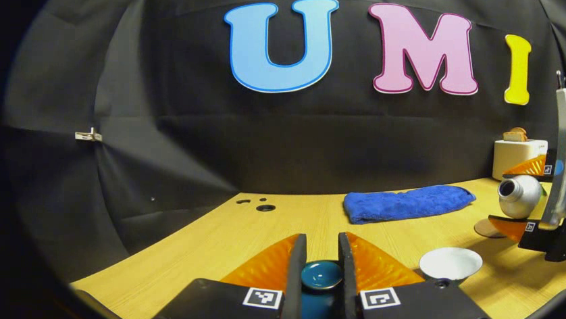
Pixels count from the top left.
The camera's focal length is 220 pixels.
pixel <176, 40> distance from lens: 21.8 inches
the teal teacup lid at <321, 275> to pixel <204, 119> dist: 24.6 inches
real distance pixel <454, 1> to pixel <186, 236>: 43.9 inches
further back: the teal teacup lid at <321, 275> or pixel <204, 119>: Pixel <204, 119>
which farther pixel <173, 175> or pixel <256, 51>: Pixel <173, 175>
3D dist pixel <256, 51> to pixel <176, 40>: 11.9 inches
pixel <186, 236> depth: 15.9 inches
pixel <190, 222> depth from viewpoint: 26.1 inches
